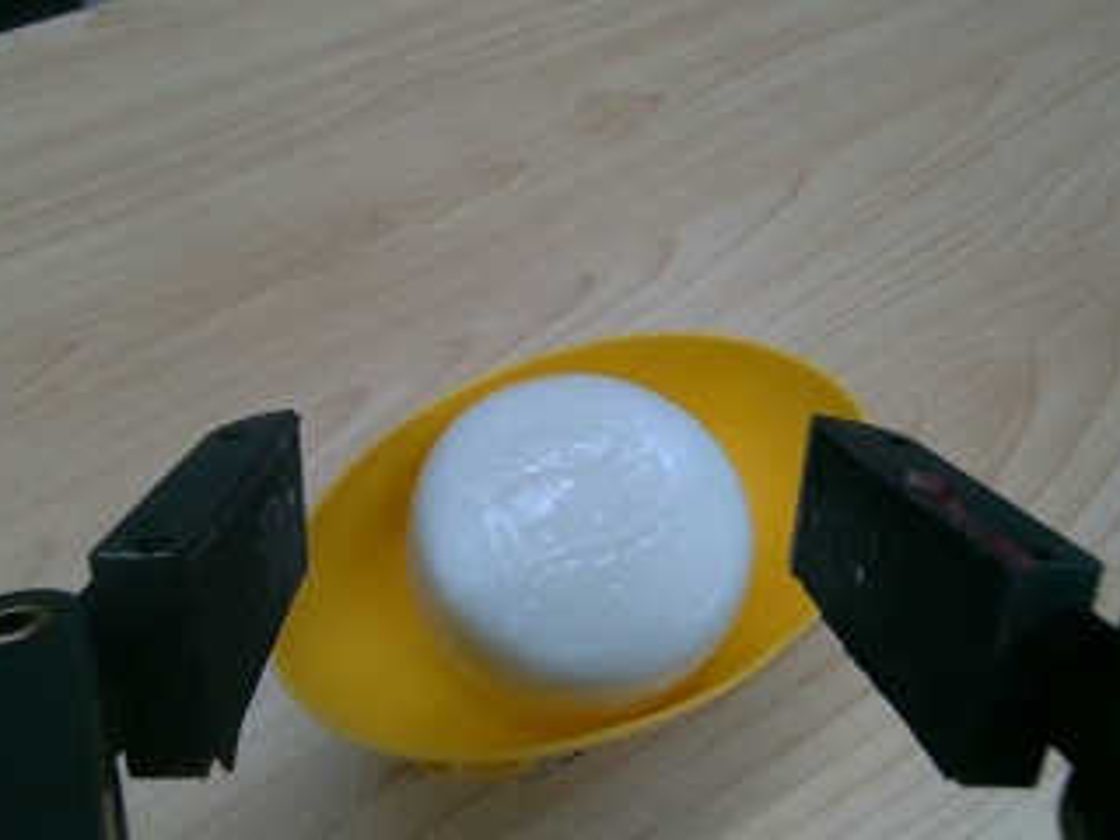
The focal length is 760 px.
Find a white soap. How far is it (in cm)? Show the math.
Location: (582, 533)
Opposite edges: (411, 539), (750, 539)
Size in pixels = 750 - 411 = 339 px
Actual size ~ 6.1 cm
Distance = focal length * actual size / size in pixels = 760 * 6.1 / 339 = 13.7 cm
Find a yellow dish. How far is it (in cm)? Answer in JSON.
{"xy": [369, 677], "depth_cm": 14.3}
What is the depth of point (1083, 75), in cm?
30.9
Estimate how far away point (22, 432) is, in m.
0.22
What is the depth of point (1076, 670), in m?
0.07
